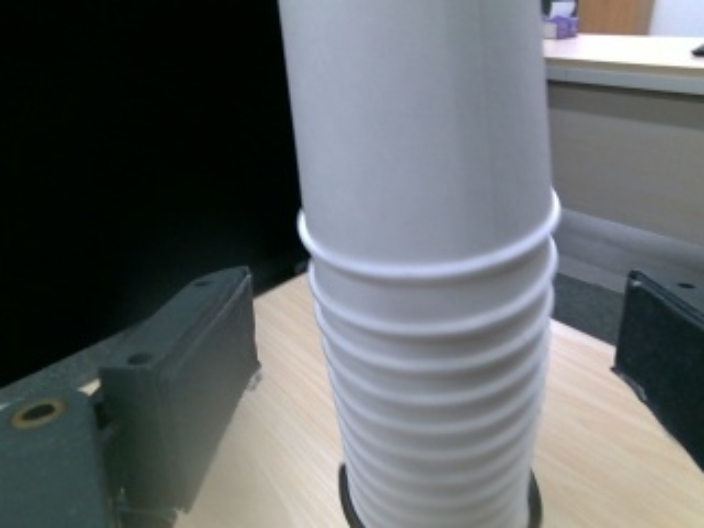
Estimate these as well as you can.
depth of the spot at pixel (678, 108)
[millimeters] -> 1248
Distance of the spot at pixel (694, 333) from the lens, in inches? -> 2.8
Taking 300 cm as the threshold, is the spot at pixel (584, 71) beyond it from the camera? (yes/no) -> no
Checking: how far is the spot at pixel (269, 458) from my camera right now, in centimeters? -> 41.6
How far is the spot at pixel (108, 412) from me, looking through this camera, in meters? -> 0.068
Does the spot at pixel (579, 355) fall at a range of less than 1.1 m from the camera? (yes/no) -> yes
